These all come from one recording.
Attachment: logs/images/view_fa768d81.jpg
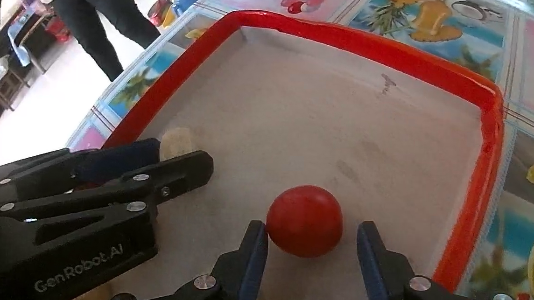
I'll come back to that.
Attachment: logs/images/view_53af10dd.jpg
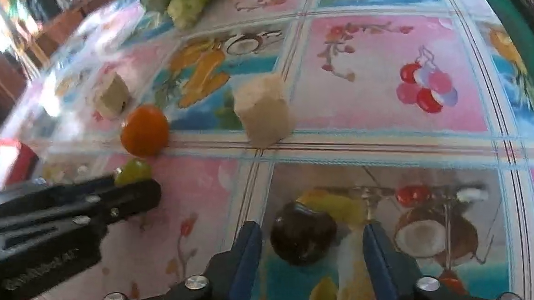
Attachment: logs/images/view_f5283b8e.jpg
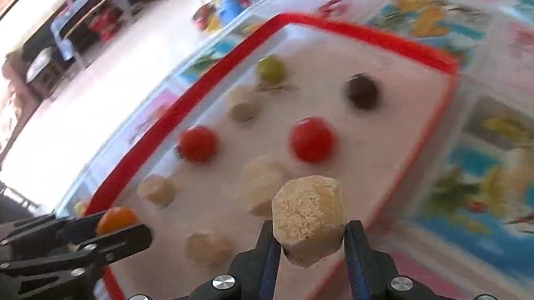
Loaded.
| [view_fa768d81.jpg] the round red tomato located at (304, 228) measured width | 32 mm |
